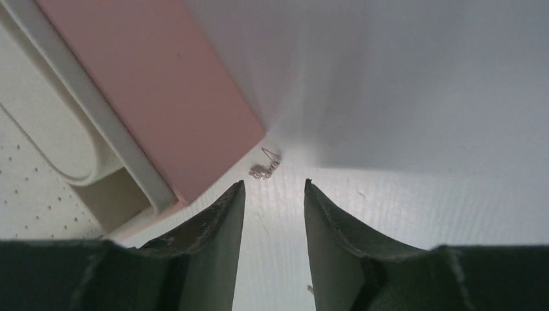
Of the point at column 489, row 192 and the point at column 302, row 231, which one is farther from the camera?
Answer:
The point at column 302, row 231.
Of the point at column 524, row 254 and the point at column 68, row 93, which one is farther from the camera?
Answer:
The point at column 68, row 93.
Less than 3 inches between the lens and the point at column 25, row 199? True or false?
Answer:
False.
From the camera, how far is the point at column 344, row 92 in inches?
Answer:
About 5.4 inches.
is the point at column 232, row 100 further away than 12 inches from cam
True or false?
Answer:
False.
